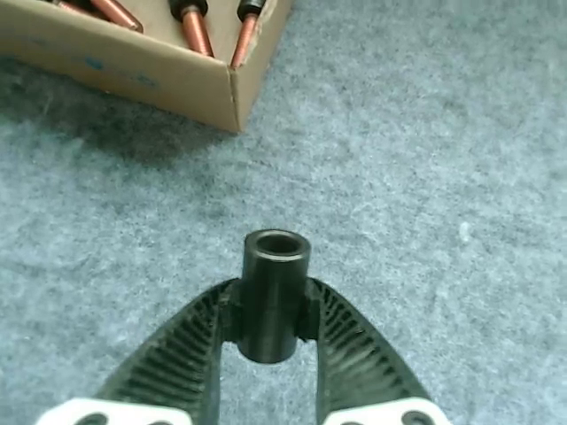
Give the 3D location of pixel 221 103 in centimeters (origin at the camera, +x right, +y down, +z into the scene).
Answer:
(-3.0, -4.5, 16.3)

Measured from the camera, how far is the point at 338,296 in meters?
0.12

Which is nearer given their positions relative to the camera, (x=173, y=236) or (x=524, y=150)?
(x=173, y=236)

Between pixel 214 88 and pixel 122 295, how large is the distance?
0.09 meters

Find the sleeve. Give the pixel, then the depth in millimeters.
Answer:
(275, 297), 108 millimeters

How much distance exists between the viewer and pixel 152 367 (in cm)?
8.5

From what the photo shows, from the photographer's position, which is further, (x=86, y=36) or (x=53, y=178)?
(x=53, y=178)

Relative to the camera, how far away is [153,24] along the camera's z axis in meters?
0.20

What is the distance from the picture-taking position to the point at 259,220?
17.8 cm

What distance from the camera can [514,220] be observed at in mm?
186

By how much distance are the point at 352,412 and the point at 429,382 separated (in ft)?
0.35

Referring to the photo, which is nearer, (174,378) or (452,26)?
(174,378)

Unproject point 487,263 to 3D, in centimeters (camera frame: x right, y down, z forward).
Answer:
(8.7, 2.3, 18.0)

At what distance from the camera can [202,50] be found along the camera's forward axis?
185 millimetres

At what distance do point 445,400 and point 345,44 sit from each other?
0.559 ft

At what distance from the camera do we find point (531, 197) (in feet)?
0.62

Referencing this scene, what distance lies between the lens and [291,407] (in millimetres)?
160

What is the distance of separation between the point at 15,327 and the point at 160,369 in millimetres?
114
